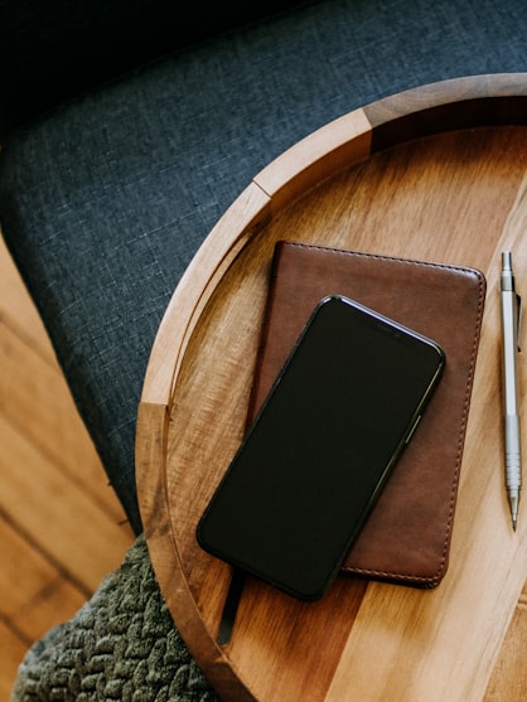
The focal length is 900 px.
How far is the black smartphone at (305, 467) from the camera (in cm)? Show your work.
Opposite edges: (389, 318), (253, 578)
Physical span parallel to the image plane: about 21.0 cm
Span in the image = sqrt((389 - 253)^2 + (578 - 318)^2) = 293 px
Depth = focal length * physical span / span in the image = 900 * 21.0 / 293 = 64.5 cm
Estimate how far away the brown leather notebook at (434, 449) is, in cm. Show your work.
Opposite edges: (393, 257), (347, 573)
Physical span parallel to the image plane: about 23.8 cm
Span in the image = sqrt((393 - 347)^2 + (573 - 257)^2) = 319 px
Depth = focal length * physical span / span in the image = 900 * 23.8 / 319 = 67.1 cm
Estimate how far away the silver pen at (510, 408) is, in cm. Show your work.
Opposite edges: (508, 251), (515, 529)
Physical span parallel to the image plane: about 20.8 cm
Span in the image = sqrt((515 - 508)^2 + (529 - 251)^2) = 278 px
Depth = focal length * physical span / span in the image = 900 * 20.8 / 278 = 67.3 cm
